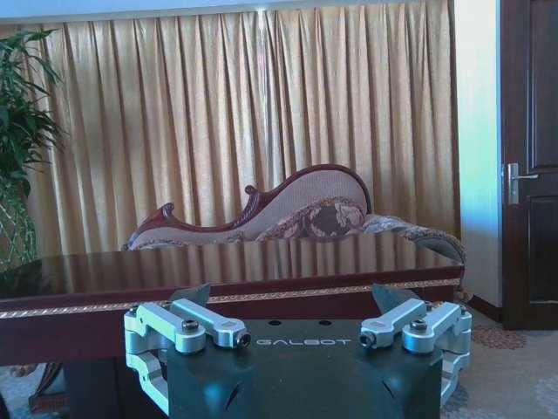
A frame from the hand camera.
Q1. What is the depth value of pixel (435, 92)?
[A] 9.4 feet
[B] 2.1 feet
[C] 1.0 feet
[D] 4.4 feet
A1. A

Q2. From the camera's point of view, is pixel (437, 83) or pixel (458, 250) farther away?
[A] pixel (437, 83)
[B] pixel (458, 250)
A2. A

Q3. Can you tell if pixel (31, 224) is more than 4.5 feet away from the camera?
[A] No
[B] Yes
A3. B

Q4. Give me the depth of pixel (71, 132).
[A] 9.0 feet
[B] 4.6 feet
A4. A

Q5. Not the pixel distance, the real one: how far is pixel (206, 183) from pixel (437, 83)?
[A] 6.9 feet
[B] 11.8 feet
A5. A

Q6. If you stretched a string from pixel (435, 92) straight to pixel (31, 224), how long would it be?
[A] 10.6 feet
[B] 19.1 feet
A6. A

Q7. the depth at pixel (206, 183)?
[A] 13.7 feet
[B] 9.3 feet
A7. B

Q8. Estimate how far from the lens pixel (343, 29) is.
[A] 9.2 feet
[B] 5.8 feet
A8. A

